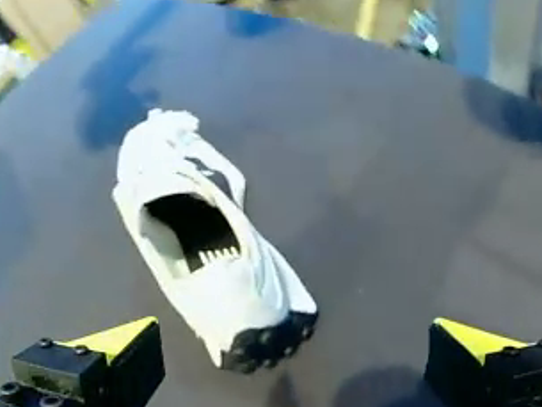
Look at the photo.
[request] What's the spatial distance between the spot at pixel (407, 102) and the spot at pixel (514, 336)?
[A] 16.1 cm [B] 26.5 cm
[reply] [B]
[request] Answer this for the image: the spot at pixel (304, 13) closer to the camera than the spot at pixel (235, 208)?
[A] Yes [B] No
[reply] [B]
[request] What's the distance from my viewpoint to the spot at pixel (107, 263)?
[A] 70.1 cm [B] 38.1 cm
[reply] [B]
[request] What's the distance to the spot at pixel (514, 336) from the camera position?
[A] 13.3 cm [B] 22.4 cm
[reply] [B]
